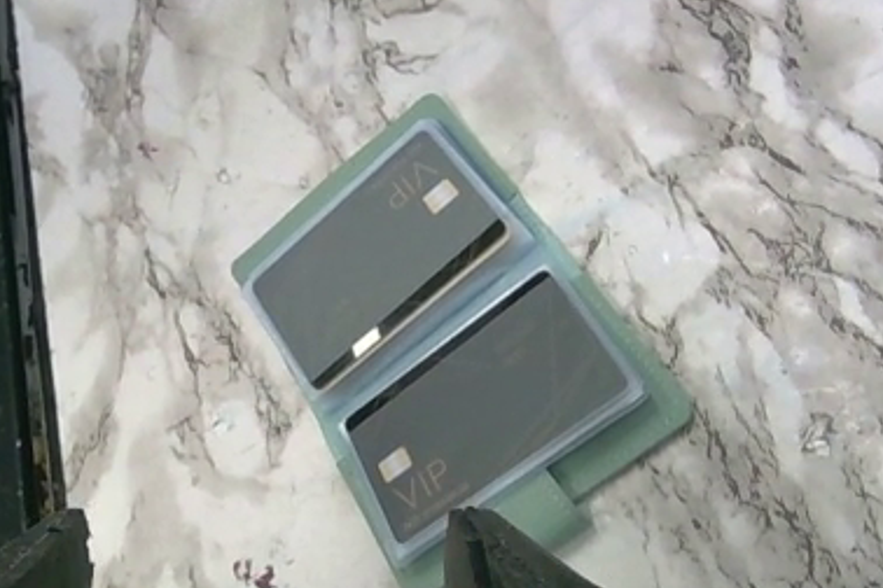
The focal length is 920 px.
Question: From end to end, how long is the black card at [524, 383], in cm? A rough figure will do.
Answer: I'd say 9 cm.

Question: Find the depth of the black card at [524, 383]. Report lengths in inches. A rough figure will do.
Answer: Close to 11 in.

